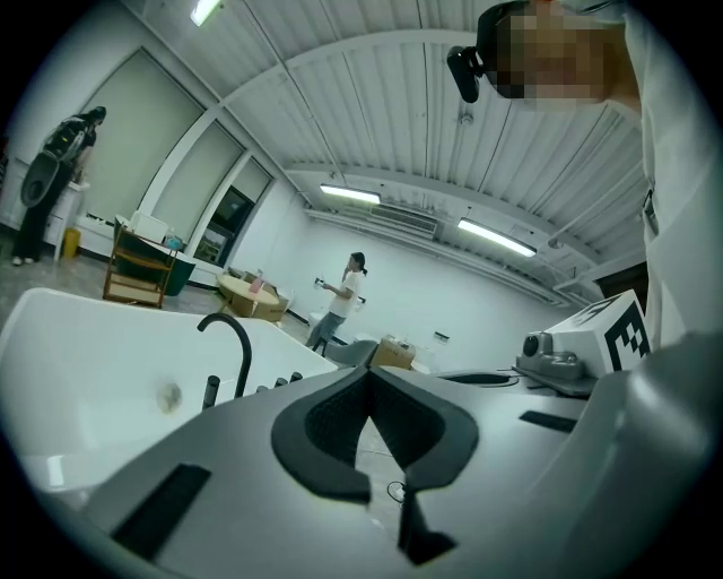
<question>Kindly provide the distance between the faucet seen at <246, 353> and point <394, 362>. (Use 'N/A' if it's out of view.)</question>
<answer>Approx. 2.37 m</answer>
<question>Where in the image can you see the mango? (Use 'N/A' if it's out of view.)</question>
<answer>N/A</answer>
